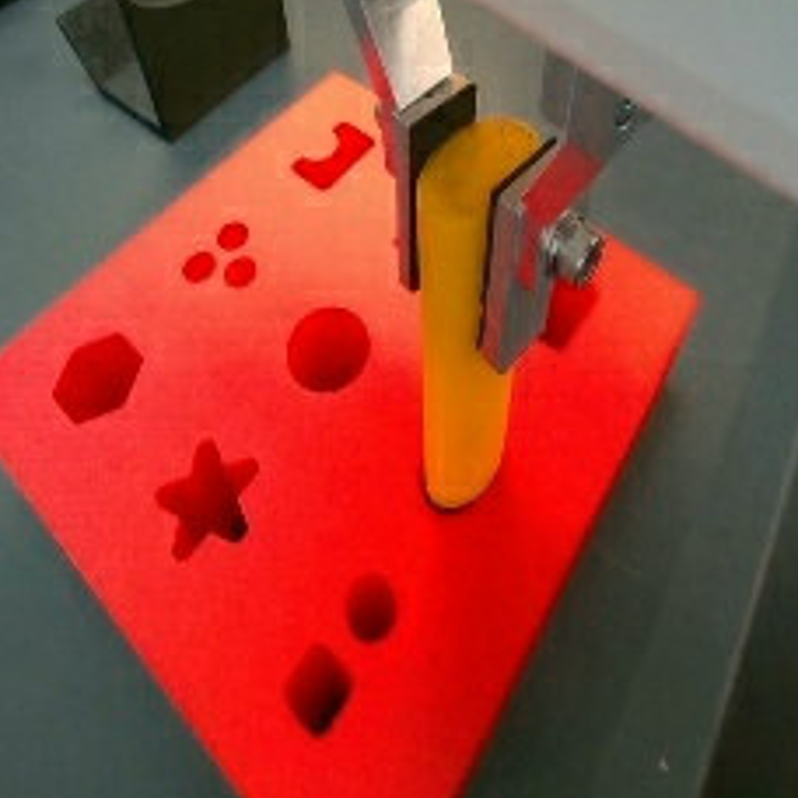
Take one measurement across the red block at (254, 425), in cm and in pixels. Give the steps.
Actual size ≈ 23.3 cm
Edges: (57, 307), (552, 605)
Size in the image = √((552 - 57)² + (605 - 307)²) = 578 px
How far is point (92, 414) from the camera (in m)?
0.24
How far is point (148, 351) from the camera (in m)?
0.23
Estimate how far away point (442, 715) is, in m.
0.17
